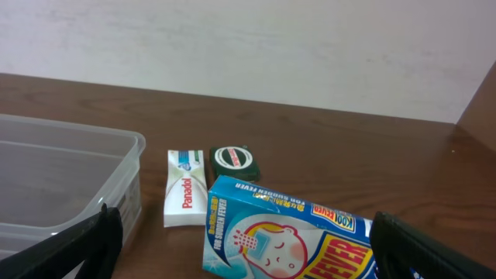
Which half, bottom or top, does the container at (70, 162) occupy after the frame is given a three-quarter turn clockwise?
Bottom
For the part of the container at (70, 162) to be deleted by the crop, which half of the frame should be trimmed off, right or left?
Left
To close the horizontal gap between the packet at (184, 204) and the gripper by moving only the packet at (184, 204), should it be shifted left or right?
Right
